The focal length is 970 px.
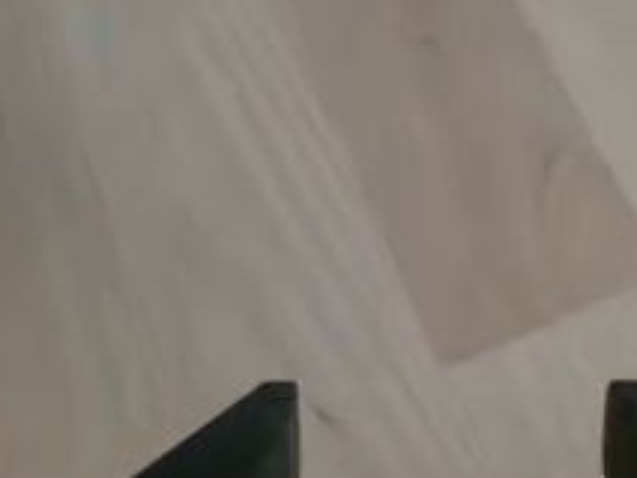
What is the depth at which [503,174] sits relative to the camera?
19.0 centimetres

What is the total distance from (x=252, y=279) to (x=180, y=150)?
3.0 centimetres

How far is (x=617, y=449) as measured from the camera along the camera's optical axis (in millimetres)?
100

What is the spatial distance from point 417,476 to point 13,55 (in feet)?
0.380

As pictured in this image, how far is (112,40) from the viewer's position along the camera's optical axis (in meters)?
0.200

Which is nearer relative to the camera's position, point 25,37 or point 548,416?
point 548,416

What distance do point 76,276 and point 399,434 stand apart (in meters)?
0.067

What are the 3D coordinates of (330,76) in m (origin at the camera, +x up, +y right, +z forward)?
(0.033, 0.003, 0.198)

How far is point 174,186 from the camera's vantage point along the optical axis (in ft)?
0.620

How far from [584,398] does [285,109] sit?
8.1 cm

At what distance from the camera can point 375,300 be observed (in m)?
0.181

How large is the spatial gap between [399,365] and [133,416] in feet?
0.160

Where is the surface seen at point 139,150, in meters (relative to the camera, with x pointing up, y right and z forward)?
(0.017, -0.035, 0.192)

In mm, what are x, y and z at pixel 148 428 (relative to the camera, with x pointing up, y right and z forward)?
(-34, -30, 173)

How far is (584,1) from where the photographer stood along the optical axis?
0.668 ft

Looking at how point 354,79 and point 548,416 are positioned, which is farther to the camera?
point 354,79

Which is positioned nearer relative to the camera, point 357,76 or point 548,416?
point 548,416

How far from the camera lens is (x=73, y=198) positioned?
0.188 meters

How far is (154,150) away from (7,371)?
1.97 inches

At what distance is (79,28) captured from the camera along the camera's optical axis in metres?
0.201

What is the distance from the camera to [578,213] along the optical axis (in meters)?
0.187
